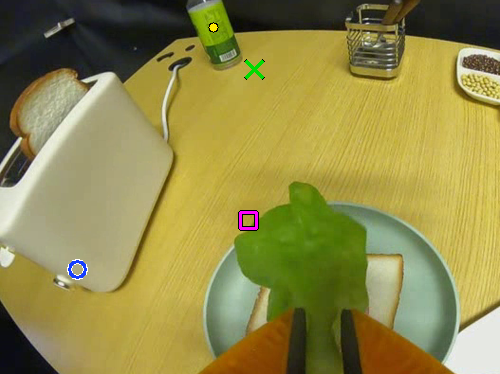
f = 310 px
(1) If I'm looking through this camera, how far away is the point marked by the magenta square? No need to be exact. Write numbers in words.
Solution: thirty-two centimetres
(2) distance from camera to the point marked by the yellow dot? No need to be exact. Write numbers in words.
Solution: forty-eight centimetres
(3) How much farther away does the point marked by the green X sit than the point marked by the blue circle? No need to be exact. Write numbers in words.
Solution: twenty-seven centimetres
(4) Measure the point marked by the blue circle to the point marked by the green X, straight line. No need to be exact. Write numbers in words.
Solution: forty-six centimetres
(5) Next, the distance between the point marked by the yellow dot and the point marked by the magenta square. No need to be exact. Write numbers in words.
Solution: forty centimetres
